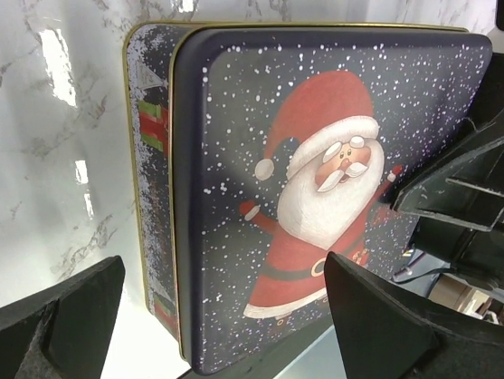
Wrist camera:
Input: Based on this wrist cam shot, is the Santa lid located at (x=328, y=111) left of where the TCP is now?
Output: No
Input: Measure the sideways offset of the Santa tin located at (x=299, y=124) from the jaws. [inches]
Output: Right by 1.2 inches
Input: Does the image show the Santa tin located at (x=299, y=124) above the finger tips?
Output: Yes
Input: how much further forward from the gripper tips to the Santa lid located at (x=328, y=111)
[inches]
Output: 1.6 inches
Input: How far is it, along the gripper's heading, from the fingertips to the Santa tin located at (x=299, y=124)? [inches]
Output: 1.3 inches
